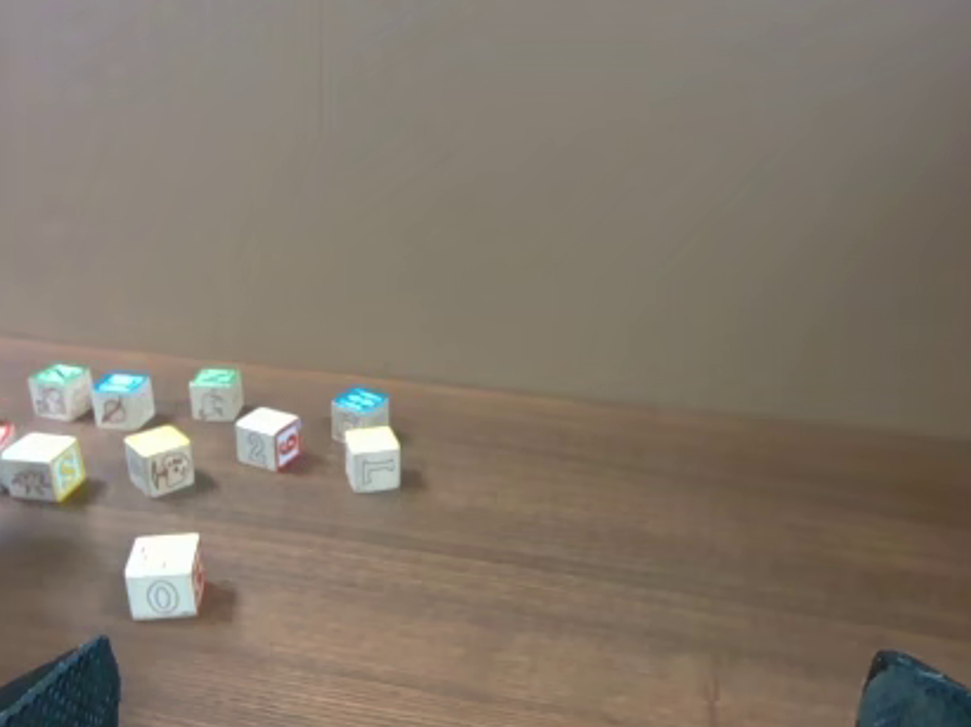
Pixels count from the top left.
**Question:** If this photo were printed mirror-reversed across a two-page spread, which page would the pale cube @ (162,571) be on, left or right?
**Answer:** right

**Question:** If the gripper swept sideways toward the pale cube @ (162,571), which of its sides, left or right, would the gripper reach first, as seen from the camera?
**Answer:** right

